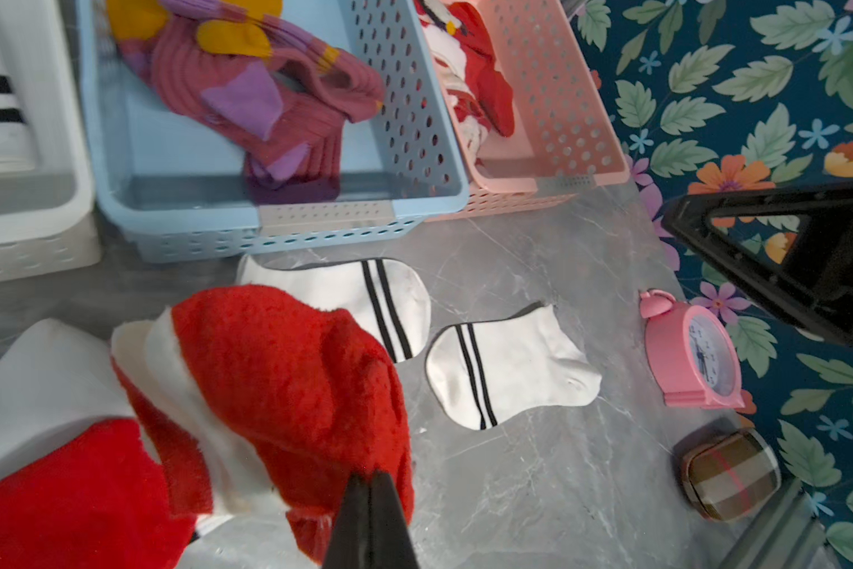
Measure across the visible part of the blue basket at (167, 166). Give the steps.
Real span ~ 21.6 cm
Edges: (83, 104), (431, 66)
Span in the image = sqrt((431 - 83)**2 + (104 - 66)**2) = 350 px
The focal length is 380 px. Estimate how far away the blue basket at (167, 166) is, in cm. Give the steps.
Distance = focal length * real span / span in the image = 380 * 21.6 / 350 = 23.5 cm
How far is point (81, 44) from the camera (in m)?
0.175
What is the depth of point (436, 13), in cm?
35.0
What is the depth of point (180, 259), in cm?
23.9
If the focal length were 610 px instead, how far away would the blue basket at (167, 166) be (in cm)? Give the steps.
Distance = focal length * real span / span in the image = 610 * 21.6 / 350 = 37.6 cm
